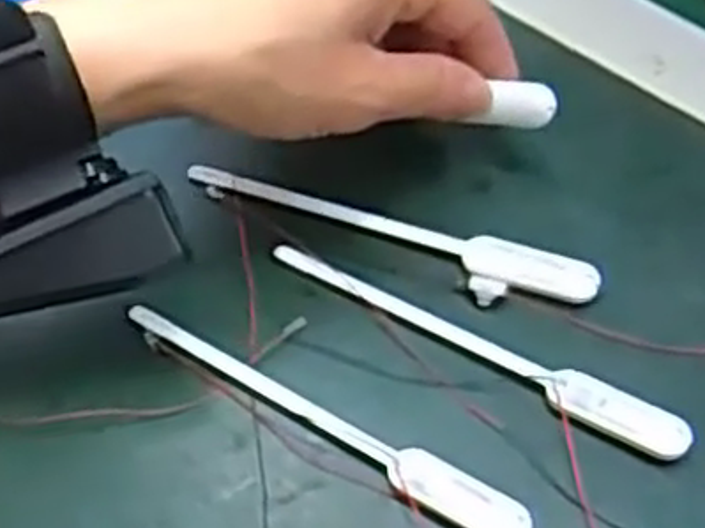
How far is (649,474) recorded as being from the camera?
36.8cm

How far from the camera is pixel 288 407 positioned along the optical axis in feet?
1.242

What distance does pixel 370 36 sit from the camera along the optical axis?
0.380 metres

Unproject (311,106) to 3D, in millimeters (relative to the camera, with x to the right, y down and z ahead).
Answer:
(-12, -46, 361)

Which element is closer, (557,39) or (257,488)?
(257,488)

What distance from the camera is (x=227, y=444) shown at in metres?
0.372

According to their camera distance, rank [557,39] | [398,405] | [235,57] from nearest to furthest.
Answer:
[235,57] < [398,405] < [557,39]

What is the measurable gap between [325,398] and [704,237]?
143mm

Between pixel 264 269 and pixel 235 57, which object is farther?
pixel 264 269

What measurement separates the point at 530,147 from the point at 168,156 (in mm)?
129

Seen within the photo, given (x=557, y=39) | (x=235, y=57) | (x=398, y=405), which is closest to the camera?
(x=235, y=57)

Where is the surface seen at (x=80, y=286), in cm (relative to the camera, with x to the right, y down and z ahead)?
(-8.0, 0.7, 35.0)

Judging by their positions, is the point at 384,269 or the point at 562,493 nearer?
the point at 562,493

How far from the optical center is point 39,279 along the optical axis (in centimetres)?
34.7

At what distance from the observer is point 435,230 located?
41.5cm

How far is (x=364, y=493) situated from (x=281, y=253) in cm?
9.2

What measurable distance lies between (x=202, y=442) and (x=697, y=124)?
0.218 metres

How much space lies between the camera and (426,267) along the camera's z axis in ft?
1.338

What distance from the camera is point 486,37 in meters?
0.410

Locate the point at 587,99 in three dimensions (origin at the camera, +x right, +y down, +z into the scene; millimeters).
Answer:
(86, -60, 458)

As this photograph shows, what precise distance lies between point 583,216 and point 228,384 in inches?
5.37

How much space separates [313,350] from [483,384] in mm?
55

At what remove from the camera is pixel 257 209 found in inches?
16.63
